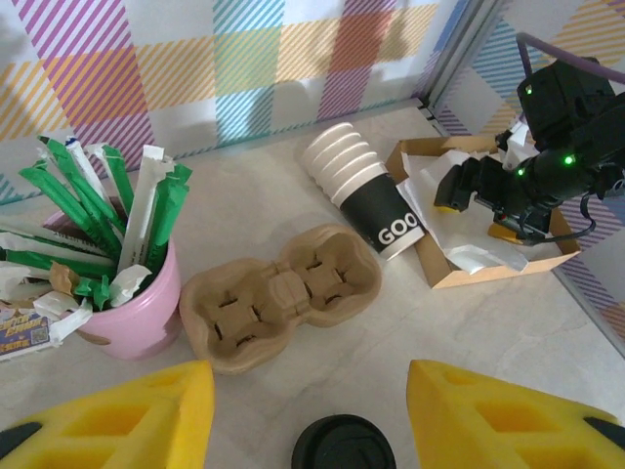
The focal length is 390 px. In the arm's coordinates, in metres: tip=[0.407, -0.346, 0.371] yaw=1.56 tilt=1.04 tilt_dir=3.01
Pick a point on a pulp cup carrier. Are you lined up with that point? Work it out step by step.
Pulp cup carrier: pixel (278, 298)
Spot straight below the gripper: (235, 455)
Error right in the image ≈ 0.027 m
Error up in the image ≈ 0.139 m
Image right, in the arm's axes = (cos(yaw), sin(yaw)) = (cos(1.56), sin(1.56)) = (0.011, 1.000)
Image up, in the arm's axes = (-sin(yaw), cos(yaw)) = (-1.000, 0.011)
Move = error right × image right + error up × image up = 0.027 × (0.011, 1.000) + 0.139 × (-1.000, 0.011) = (-0.139, 0.029) m
New position = tip + move = (0.407, -0.346) + (-0.139, 0.029) = (0.268, -0.317) m
Length of the move = √((-0.139)² + 0.029²) = 0.142 m
Lined up (within 0.02 m)? 0.142 ≥ 0.02, so no
